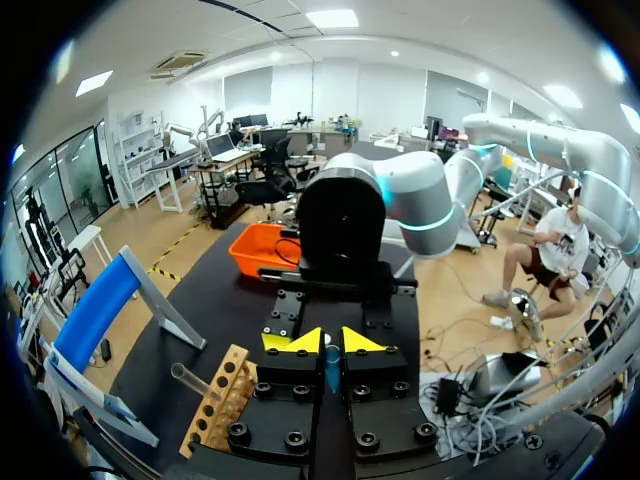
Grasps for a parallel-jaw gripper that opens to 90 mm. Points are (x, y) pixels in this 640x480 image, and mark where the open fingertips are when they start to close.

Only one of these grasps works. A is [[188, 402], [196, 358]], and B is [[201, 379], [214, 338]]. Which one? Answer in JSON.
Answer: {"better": "A", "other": "finger_hits_object"}

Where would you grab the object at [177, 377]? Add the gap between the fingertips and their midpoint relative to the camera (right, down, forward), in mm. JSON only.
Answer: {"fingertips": [[182, 391], [196, 366]], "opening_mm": 42, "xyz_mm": [-175, 160, 184]}

